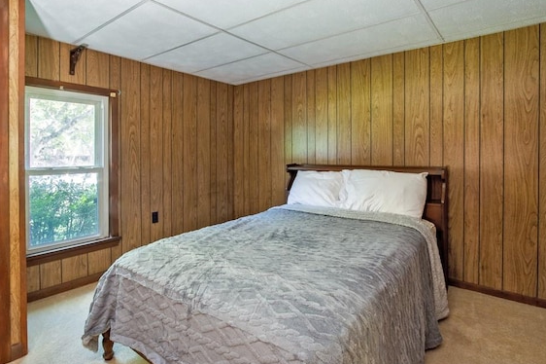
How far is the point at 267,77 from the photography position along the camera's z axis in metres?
3.88

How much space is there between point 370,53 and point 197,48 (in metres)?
1.58

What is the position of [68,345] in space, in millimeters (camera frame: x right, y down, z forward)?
(-1261, 1003, 1928)

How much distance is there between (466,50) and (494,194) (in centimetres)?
120

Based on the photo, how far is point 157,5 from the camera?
6.65ft

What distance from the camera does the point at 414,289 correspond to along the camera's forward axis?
1737 mm

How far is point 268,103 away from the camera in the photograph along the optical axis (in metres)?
3.96

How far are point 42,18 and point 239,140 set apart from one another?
2.44 m

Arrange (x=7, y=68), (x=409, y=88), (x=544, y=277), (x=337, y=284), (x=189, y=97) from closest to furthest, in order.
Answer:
(x=337, y=284), (x=7, y=68), (x=544, y=277), (x=409, y=88), (x=189, y=97)

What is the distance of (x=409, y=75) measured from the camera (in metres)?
3.00

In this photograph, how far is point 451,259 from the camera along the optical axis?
286 centimetres

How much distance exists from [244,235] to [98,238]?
173cm

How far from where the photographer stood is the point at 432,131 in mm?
2908

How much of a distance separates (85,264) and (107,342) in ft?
4.48

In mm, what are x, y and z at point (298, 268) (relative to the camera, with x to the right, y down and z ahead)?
(120, 404, 1513)

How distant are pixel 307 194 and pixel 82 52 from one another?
2412 millimetres

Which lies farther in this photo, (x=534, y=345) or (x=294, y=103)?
(x=294, y=103)

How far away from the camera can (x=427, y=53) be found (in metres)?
2.90

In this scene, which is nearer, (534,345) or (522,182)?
(534,345)

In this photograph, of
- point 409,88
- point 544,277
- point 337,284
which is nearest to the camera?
point 337,284

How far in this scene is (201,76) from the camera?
3.81m

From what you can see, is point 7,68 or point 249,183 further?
point 249,183

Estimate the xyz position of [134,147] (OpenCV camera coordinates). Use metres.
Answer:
(-1.39, -0.35, 3.19)
